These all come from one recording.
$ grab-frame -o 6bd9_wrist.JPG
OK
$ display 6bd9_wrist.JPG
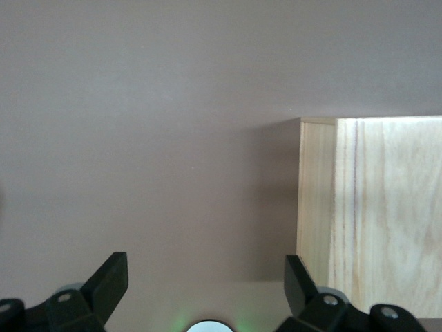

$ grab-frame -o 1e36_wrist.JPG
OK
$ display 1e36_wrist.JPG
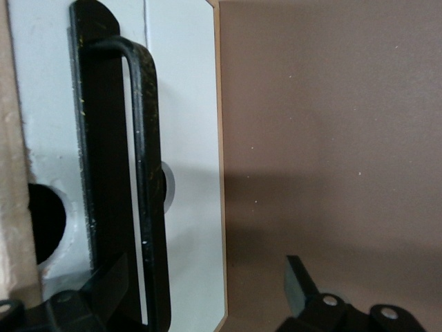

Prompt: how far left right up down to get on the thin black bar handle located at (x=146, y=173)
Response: left 1.0 in; up 2.5 in

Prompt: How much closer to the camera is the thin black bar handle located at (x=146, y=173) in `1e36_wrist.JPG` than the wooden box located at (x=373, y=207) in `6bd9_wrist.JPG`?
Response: 11.5 in

